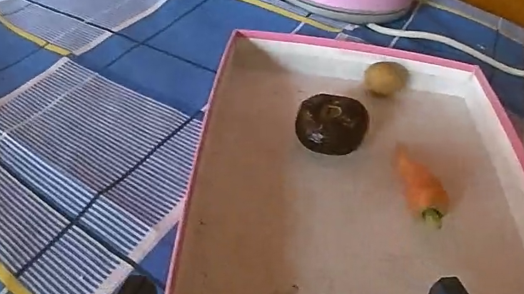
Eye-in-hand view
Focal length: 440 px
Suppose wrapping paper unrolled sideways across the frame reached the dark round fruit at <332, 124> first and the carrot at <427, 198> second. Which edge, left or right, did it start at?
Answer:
left
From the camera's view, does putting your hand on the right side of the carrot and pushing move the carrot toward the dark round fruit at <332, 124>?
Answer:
yes
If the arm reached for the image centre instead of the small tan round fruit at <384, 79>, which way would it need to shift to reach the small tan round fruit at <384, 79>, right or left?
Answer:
right
